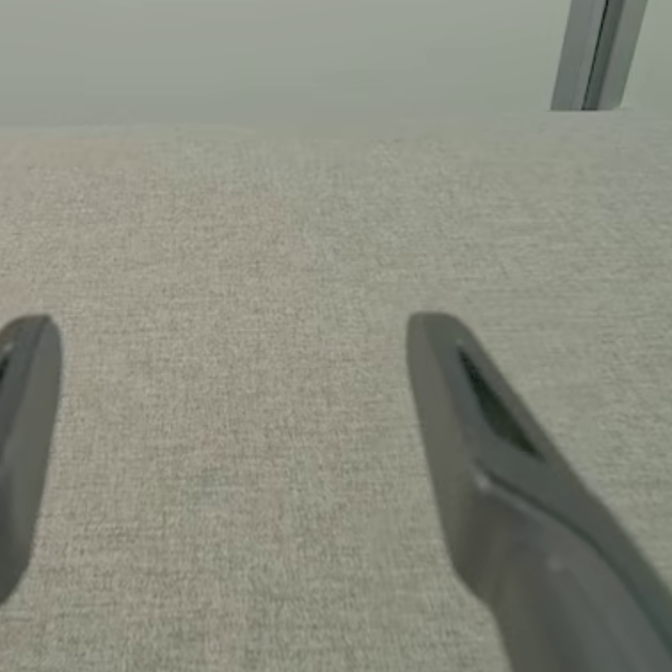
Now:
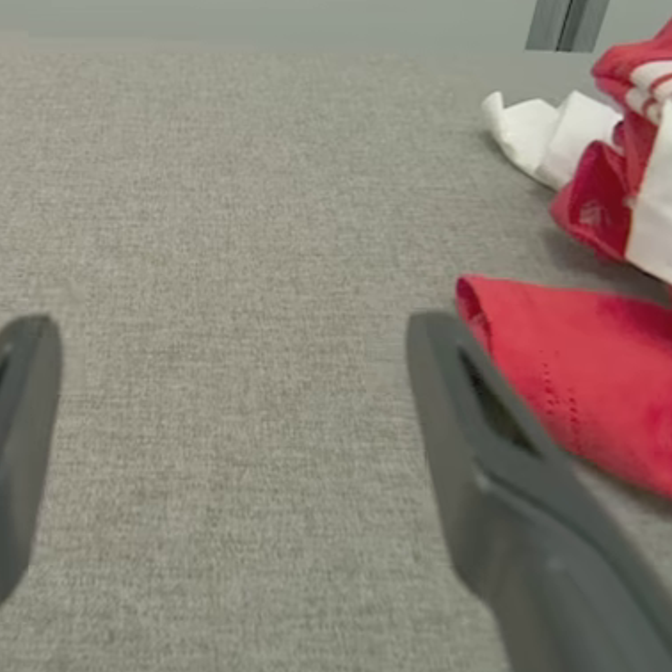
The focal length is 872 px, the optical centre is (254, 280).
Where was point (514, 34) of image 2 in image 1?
[537, 99]
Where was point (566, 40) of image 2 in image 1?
[591, 101]
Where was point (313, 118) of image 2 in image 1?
[338, 209]
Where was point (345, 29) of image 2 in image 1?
[368, 93]
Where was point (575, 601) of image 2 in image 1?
on the gripper
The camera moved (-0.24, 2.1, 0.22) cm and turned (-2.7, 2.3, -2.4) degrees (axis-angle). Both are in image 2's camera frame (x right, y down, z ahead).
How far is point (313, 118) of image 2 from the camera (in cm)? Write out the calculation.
In image 1: (338, 209)
Lens distortion: small
Without the rotation = (338, 209) rotated by (2.7, -2.3, 2.4) degrees = (307, 171)
Shift in y = 171 − 118 = 53 px
Pixels from centre = 171 − 280 = -109 px
Depth = (focal length × move down − pixels from centre × move ahead) / shift = (872 × 2.1 − (-109) × 0.22) / 53 = (1831.2 − (-23.98)) / 53 = 1855.18 / 53 = 35.0 cm
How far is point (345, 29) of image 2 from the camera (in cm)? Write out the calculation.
In image 1: (368, 93)
Lens distortion: small
Without the rotation = (368, 93) rotated by (2.7, -2.3, 2.4) degrees = (342, 55)
Shift in y = 55 − 29 = 26 px
Pixels from centre = 55 − 280 = -225 px
Depth = (focal length × move down − pixels from centre × move ahead) / shift = (872 × 2.1 − (-225) × 0.22) / 26 = (1831.2 − (-49.5)) / 26 = 1880.7 / 26 = 72.3 cm
